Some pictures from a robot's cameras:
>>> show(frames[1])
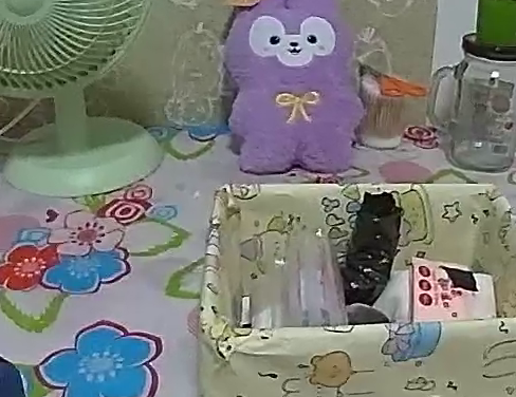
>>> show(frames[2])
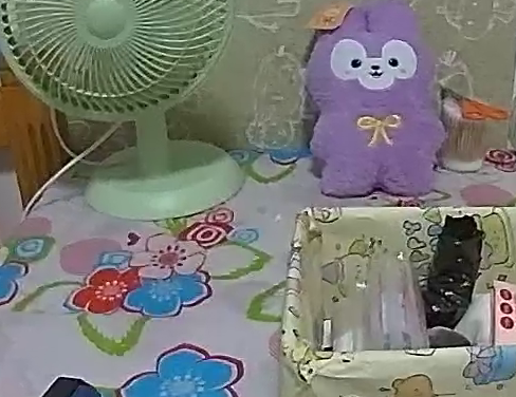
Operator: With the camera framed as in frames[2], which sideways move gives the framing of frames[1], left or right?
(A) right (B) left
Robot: A
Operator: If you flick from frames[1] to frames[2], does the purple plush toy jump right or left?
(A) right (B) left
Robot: A
